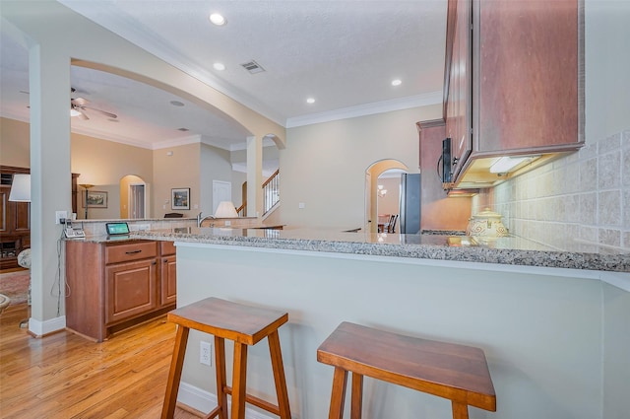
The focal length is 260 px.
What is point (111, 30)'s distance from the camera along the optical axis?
106 inches

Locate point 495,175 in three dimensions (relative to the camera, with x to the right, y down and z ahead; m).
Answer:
(1.20, -0.22, 1.76)

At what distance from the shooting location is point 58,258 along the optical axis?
8.15ft

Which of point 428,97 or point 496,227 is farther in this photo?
point 428,97

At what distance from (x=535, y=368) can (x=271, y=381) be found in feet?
3.51

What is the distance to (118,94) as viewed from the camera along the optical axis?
4.29 meters

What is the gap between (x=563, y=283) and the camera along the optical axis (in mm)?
778

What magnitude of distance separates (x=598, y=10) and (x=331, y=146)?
15.2 feet

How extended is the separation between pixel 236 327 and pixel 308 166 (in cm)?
474

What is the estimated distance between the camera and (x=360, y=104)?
4.91 meters

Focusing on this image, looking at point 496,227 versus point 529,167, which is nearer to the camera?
point 529,167

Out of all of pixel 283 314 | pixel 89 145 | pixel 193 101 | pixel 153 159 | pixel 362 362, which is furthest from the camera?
pixel 153 159

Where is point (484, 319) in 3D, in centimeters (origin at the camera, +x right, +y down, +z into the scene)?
(56, 36, 87)

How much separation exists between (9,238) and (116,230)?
3887mm

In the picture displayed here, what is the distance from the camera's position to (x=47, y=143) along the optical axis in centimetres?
234

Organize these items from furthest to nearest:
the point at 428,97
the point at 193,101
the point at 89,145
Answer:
the point at 89,145 → the point at 428,97 → the point at 193,101

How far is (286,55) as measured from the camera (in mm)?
3344

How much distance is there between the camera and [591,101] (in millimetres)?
797

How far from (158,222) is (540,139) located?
12.4 ft

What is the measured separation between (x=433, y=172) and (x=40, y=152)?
3.80m

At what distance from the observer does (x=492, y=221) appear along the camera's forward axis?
5.72 ft

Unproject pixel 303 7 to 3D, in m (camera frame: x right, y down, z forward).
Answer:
(-0.11, -1.93, 2.53)

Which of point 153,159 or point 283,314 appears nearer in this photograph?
point 283,314
